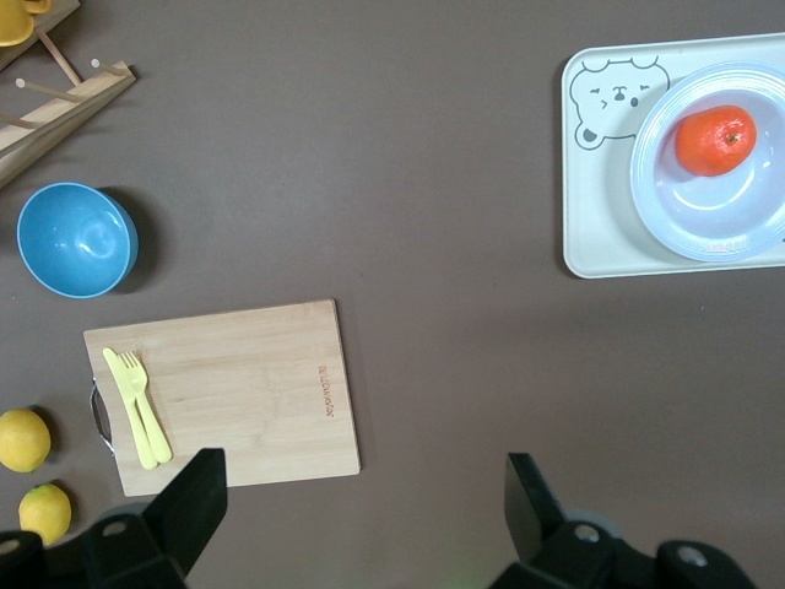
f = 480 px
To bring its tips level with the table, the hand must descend 44.4 centimeters.
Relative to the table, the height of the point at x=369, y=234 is 0.0 centimeters.
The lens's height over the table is 59.5 centimeters.
